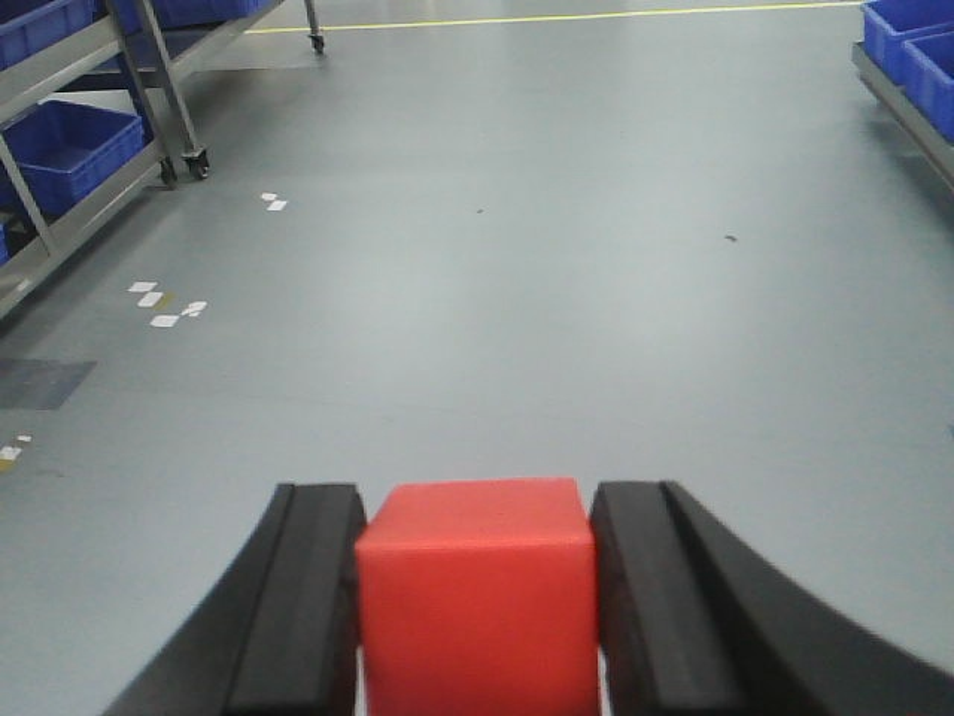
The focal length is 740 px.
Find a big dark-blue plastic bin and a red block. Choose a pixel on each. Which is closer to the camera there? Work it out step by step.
Big dark-blue plastic bin: pixel (67, 148), depth ≈ 246.1 cm
Red block: pixel (479, 570), depth ≈ 10.1 cm
Compare the depths: 10.1 < 246.1
Answer: red block
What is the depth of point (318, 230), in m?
2.24
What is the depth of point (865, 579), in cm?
113.6
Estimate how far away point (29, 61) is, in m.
1.98
